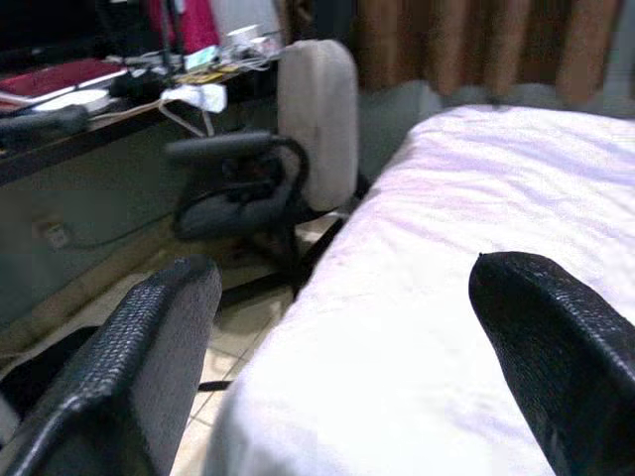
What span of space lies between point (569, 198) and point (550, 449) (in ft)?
2.424

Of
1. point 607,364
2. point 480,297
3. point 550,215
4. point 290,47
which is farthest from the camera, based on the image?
point 290,47

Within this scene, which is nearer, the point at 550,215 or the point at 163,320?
the point at 163,320

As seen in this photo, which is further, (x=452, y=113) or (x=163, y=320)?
(x=452, y=113)

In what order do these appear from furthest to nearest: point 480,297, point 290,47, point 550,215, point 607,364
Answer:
point 290,47
point 550,215
point 480,297
point 607,364

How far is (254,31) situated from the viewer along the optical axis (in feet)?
3.893

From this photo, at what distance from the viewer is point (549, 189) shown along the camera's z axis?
0.728m

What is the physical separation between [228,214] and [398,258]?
482 mm

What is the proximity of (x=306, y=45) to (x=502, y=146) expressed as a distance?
0.474 metres

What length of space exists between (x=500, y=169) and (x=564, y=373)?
819 mm

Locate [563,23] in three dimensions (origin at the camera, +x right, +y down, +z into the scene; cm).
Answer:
(54.3, -48.0, 90.2)

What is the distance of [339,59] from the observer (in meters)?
0.794

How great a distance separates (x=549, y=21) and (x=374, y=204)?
617 millimetres

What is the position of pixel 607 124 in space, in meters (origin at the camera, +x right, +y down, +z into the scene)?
(0.622, -0.245, 0.871)

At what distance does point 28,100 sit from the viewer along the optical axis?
32.12 inches

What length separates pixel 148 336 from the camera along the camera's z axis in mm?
65

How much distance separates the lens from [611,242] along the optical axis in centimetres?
57.6

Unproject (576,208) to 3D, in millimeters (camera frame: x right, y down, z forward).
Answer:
(422, -47, 663)

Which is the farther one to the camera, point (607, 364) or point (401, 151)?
point (401, 151)

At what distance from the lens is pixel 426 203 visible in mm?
724

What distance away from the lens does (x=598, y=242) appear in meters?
0.578

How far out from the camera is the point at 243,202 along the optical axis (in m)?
0.942

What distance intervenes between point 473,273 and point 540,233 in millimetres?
582
